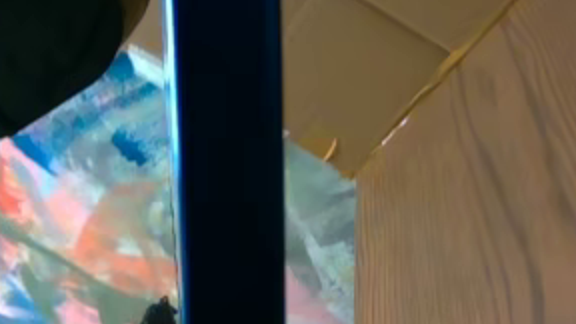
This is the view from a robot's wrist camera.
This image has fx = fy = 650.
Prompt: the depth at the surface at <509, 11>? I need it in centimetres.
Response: approx. 72.9 centimetres

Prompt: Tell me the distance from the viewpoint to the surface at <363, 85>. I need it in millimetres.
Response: approx. 802 millimetres

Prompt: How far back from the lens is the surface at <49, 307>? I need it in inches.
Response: approx. 44.6 inches

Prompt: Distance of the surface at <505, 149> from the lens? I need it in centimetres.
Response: approx. 59.7 centimetres

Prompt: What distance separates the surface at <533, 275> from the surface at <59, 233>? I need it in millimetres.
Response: approx. 759 millimetres

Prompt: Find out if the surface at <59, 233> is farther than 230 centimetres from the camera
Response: no

